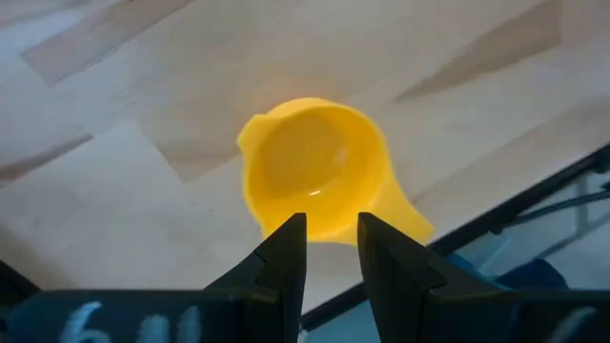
lens-to-cup @ 319,171 distance:
18.2 centimetres
3D distance between pixel 443,271 and the cup @ 319,171:
12.0 centimetres
viewer distance to pixel 447,31:
17.4 centimetres
closer to viewer pixel 443,271 vs pixel 263,126:
pixel 443,271
distance between pixel 447,31 and pixel 436,129:
5.8 centimetres
pixel 350,322 z-depth:
25.8 centimetres
